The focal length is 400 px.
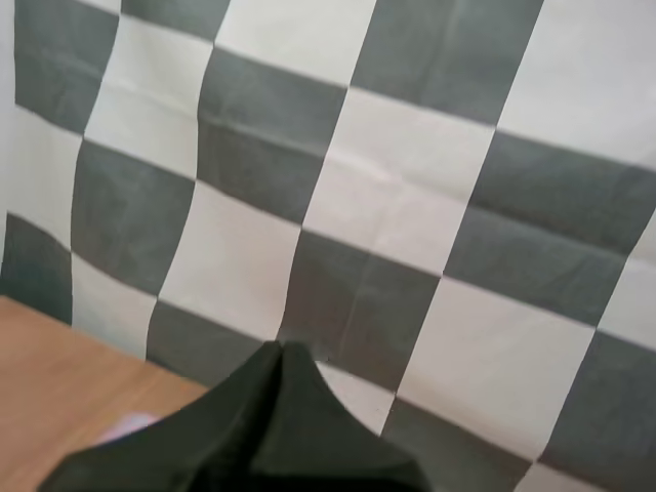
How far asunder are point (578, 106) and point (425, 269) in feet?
0.692

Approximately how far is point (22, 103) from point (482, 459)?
0.717m

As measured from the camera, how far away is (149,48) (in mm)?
459

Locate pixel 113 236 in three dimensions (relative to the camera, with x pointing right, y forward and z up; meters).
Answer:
(-0.277, 0.504, 0.018)

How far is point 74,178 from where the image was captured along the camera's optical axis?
508 millimetres

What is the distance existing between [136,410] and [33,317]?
21.7 cm

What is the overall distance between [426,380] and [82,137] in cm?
51.1

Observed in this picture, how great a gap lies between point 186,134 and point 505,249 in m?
0.377

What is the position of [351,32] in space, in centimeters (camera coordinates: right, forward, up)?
(2.1, 40.7, 22.5)

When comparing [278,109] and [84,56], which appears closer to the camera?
[278,109]

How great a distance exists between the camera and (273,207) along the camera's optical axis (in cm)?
44.5

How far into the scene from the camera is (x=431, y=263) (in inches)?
16.24

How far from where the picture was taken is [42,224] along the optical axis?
1.742 ft

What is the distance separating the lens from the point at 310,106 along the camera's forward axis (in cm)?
42.3

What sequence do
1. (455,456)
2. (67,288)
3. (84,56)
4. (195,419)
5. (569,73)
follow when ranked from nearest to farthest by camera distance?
(195,419)
(569,73)
(455,456)
(84,56)
(67,288)

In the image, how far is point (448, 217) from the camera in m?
0.405

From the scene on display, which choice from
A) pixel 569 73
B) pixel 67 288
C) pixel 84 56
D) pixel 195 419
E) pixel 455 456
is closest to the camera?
pixel 195 419

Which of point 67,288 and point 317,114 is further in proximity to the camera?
point 67,288

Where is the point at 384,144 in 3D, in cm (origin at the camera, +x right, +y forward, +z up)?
(5.6, 41.2, 11.0)

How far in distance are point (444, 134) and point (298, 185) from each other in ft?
0.524

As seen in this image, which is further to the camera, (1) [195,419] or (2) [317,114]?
(2) [317,114]

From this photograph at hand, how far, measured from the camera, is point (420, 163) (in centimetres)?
40.7

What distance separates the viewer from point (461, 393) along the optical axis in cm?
42.5
